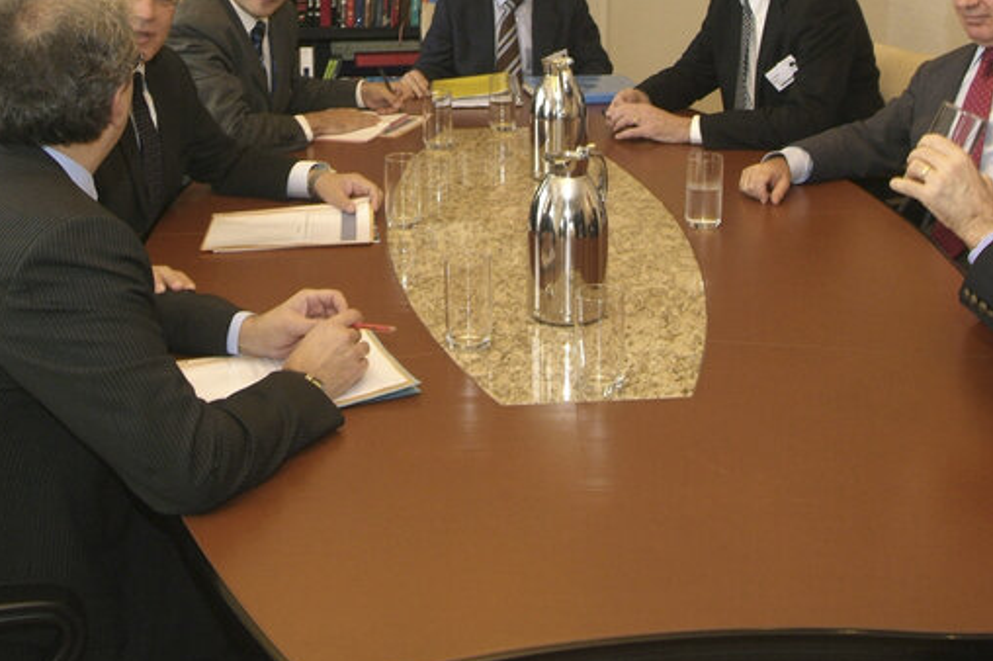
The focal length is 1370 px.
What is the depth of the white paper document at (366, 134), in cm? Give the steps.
Edge pixels: (317, 140), (424, 120)
Physical span ≈ 29.0 cm
Apparent span = sqrt((424 - 317)^2 + (140 - 120)^2) = 109 px
Depth = focal length * physical span / apparent span = 1370 * 29.0 / 109 = 364.5 cm
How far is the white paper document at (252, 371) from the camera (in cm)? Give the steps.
Edge pixels: (195, 394), (398, 362)
Physical span ≈ 29.0 cm
Apparent span = sqrt((398 - 195)^2 + (394 - 362)^2) = 206 px
Depth = focal length * physical span / apparent span = 1370 * 29.0 / 206 = 192.9 cm
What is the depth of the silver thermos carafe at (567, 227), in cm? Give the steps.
Edge pixels: (568, 151), (567, 327)
Physical span ≈ 27.9 cm
Apparent span = sqrt((568 - 567)^2 + (327 - 151)^2) = 176 px
Depth = focal length * physical span / apparent span = 1370 * 27.9 / 176 = 217.2 cm
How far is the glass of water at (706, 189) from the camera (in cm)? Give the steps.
Edge pixels: (705, 149), (703, 230)
Physical span ≈ 16.0 cm
Apparent span = sqrt((705 - 703)^2 + (230 - 149)^2) = 81 px
Depth = focal length * physical span / apparent span = 1370 * 16.0 / 81 = 270.6 cm
